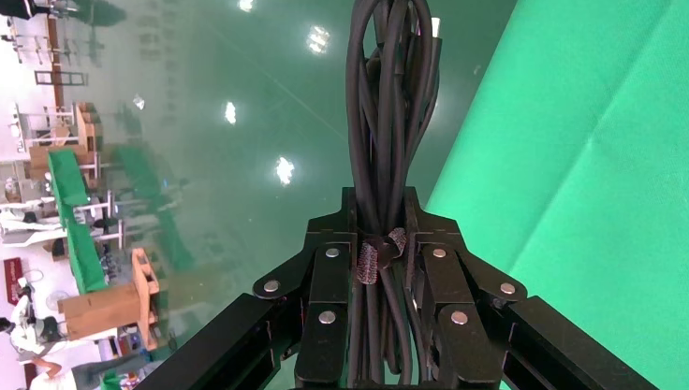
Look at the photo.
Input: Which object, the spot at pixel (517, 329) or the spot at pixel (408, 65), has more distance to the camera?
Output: the spot at pixel (408, 65)
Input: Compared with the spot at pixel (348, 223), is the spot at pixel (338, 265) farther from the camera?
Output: no
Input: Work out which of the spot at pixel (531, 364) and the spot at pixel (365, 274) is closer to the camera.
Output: the spot at pixel (531, 364)
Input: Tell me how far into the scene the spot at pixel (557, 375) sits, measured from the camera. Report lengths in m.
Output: around 0.088 m
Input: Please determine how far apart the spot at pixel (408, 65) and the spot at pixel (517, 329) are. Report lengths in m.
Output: around 0.093 m
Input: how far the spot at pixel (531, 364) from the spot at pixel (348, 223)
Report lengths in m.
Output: around 0.072 m
